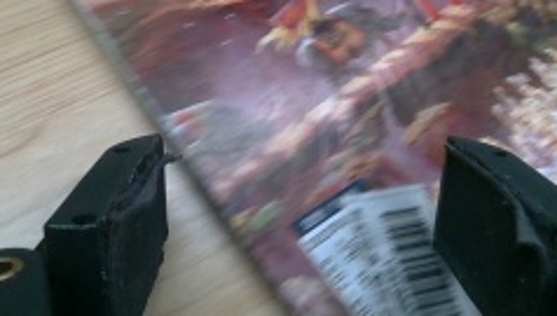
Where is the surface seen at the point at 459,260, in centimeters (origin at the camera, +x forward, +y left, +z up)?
(8.7, -3.0, -1.7)

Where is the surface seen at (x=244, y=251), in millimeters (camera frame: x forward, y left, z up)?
(108, 7, -20)

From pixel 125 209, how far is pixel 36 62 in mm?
66

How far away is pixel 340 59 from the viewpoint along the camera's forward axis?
0.13 m

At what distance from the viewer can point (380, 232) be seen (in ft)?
0.36

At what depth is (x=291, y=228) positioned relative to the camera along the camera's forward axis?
0.11 m

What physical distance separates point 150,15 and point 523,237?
0.320 ft

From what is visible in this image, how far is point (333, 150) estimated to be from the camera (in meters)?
0.12

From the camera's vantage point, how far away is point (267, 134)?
11.6cm

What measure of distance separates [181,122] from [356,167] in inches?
1.60

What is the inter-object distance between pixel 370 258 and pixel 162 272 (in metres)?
0.04

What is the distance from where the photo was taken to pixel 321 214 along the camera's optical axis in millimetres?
109

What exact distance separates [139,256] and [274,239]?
0.110ft

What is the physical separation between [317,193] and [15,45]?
82mm

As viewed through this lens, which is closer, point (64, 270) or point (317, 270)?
point (64, 270)

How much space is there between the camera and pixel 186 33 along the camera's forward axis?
124mm

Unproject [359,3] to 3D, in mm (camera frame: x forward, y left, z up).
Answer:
(137, -22, 42)

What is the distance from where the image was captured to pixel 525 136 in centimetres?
12.6

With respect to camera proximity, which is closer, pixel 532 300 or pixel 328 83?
pixel 532 300

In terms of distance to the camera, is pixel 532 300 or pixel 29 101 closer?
pixel 532 300

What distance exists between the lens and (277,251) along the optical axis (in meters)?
0.10
